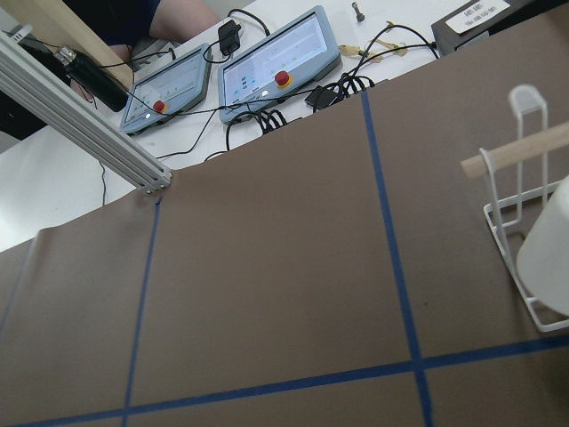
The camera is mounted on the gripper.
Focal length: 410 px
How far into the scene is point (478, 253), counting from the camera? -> Around 414mm.
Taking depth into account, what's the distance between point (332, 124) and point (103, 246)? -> Around 479mm.
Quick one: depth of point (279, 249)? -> Around 548mm.
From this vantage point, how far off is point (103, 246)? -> Around 766mm.
